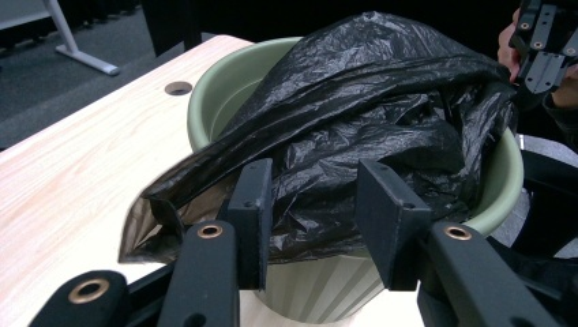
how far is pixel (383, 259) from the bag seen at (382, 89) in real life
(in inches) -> around 4.5 inches
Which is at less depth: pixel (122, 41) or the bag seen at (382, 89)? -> the bag seen at (382, 89)
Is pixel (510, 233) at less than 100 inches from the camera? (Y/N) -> Y
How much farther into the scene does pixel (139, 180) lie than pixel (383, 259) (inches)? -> around 12.0 inches
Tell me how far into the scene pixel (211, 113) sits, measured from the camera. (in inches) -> around 8.5 inches
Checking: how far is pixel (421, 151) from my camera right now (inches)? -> around 6.0 inches
